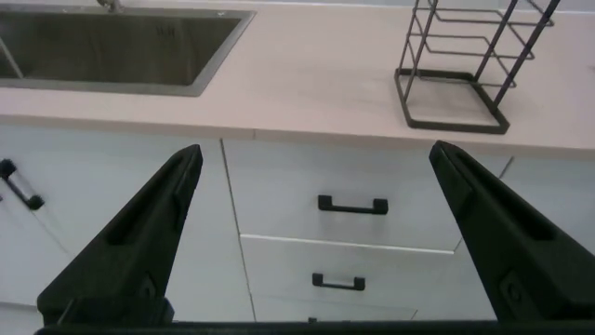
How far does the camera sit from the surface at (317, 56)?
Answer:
53.9 centimetres
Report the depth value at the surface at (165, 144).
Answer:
40.9 centimetres
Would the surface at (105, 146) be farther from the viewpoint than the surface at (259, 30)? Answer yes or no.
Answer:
no
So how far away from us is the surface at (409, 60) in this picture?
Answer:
54.0 centimetres
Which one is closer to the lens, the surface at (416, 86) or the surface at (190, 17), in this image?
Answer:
the surface at (416, 86)
